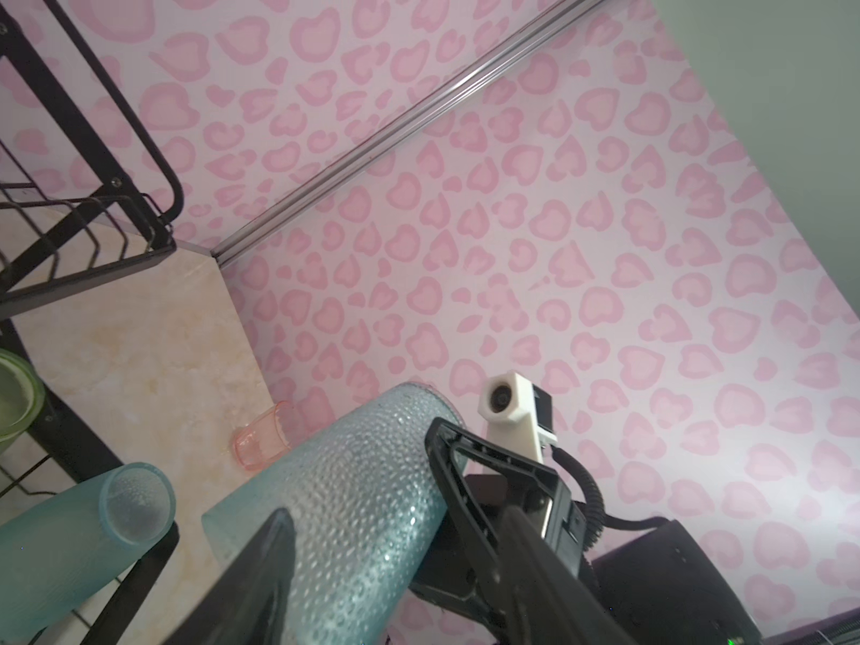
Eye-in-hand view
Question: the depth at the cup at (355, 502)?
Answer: ~13.7 cm

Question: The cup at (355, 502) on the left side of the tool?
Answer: yes

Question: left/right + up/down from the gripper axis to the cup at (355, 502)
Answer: left: 1.5 cm, down: 3.1 cm

